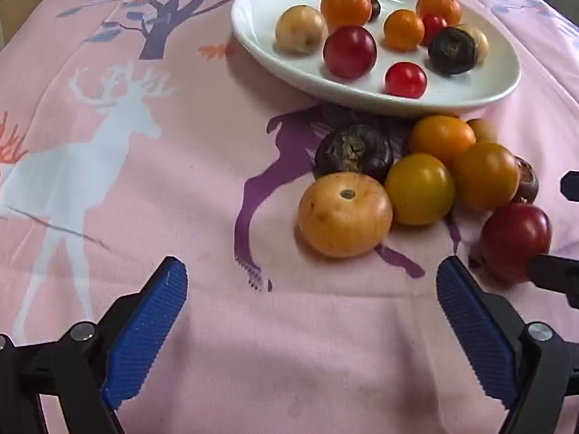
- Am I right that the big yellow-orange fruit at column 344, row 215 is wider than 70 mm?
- nope
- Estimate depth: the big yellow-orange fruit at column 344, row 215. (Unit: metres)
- I'd estimate 0.147 m.
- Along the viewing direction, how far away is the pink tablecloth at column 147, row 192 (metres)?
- 0.177 m.
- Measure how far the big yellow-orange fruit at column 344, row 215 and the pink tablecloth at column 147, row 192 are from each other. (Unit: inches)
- The distance is about 4.3 in.
